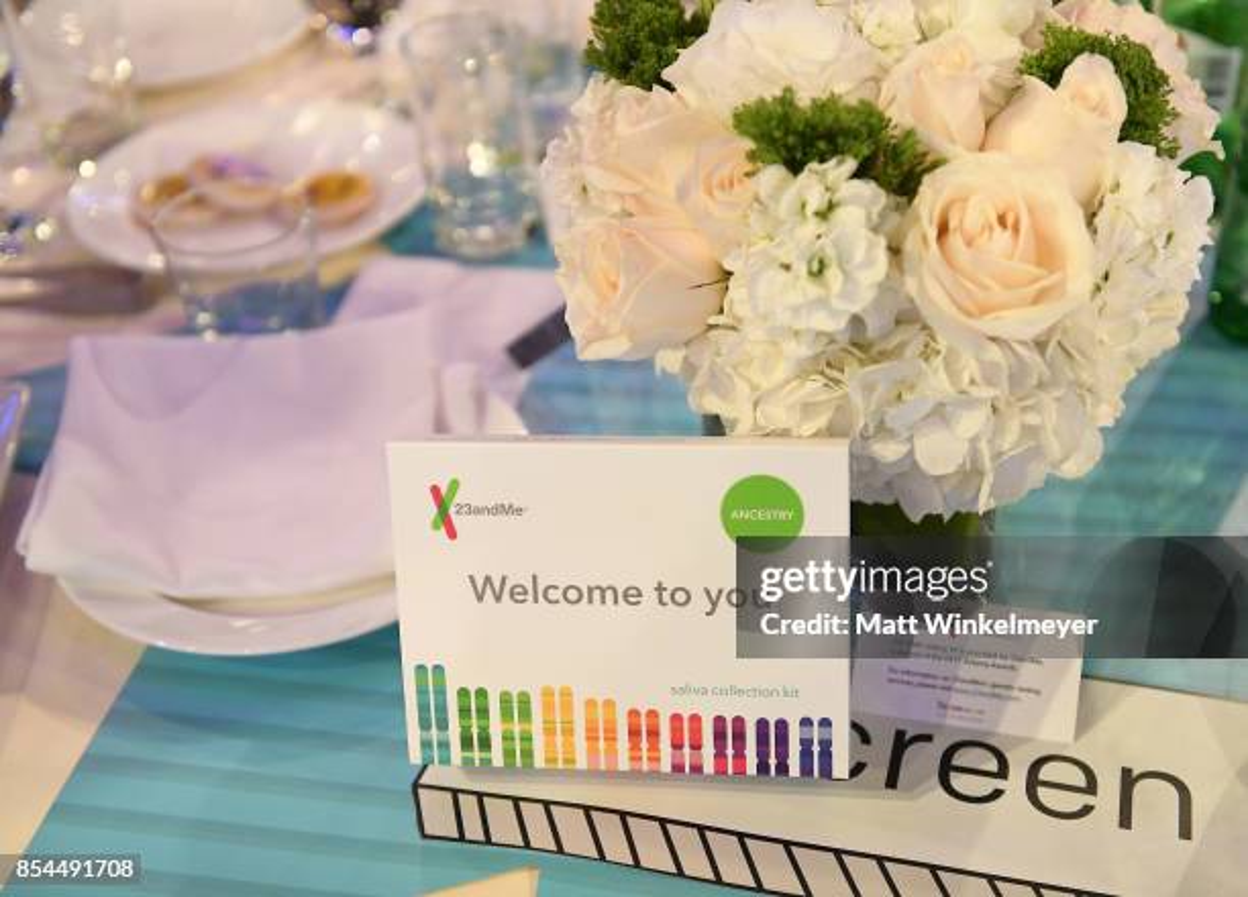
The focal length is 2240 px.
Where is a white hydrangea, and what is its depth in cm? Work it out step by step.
Location: (1136, 274)
Opposite edges: (1098, 423), (1169, 162)
Size in pixels = sqrt((1169 - 1098)^2 + (423 - 162)^2) = 270 px
True size: about 10.4 cm
Depth = focal length * true size / size in pixels = 2240 * 10.4 / 270 = 86.3 cm
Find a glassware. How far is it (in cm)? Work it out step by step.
Location: (474, 133)
Opposite edges: (455, 13), (492, 257)
Size in pixels = sqrt((492 - 455)^2 + (257 - 13)^2) = 247 px
True size: about 15.2 cm
Depth = focal length * true size / size in pixels = 2240 * 15.2 / 247 = 137.8 cm
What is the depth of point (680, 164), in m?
0.87
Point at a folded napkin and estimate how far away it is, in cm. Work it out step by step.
Location: (264, 441)
Opposite edges: (19, 543), (553, 294)
Size in pixels = sqrt((553 - 19)^2 + (543 - 294)^2) = 589 px
True size: about 30.2 cm
Depth = focal length * true size / size in pixels = 2240 * 30.2 / 589 = 114.9 cm
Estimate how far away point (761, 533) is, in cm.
90.0
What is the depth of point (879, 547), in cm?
93.3
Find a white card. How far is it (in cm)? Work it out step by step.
Location: (606, 606)
Opposite edges: (398, 573), (847, 663)
Size in pixels = sqrt((847 - 398)^2 + (663 - 573)^2) = 458 px
True size: about 18.9 cm
Depth = focal length * true size / size in pixels = 2240 * 18.9 / 458 = 92.4 cm
